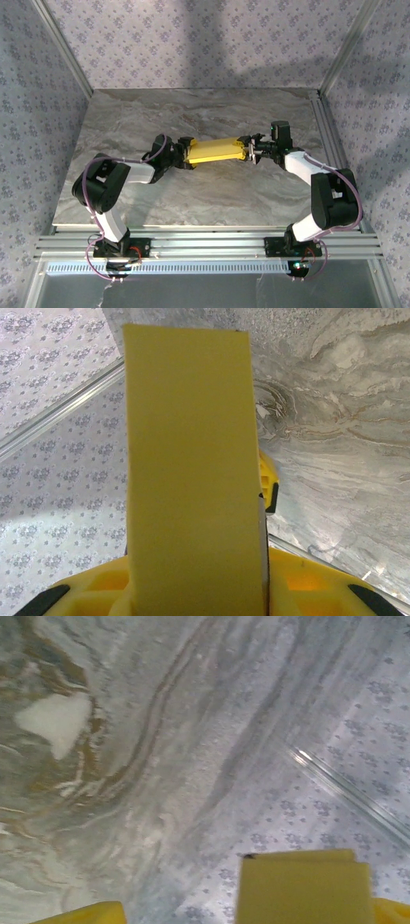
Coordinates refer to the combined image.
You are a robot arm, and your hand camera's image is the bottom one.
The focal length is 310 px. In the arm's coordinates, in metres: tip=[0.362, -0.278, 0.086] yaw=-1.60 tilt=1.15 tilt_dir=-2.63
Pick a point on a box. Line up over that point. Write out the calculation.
Box: pixel (301, 922)
Where the gripper would land: (84, 774)
Gap right in the image ~ 0.010 m
Gap up in the image ~ 0.029 m (measured parallel to the ground, though from here the point appears below the landing spot)
Image right, in the arm's axes = (cos(yaw), sin(yaw)) = (cos(-1.60), sin(-1.60)) = (-0.029, -1.000)
Image up, in the arm's axes = (-sin(yaw), cos(yaw)) = (1.000, -0.029)
Move = gap right * image right + gap up * image up = 0.010 * (-0.029, -1.000) + 0.029 * (1.000, -0.029) = (0.029, -0.011) m
New position = tip + move = (0.362, -0.278) + (0.029, -0.011) = (0.391, -0.289) m
Distance to move = sqrt(0.029**2 + (-0.011)**2) = 0.031 m
Already lined up (within 0.02 m)? 0.031 >= 0.02, so no
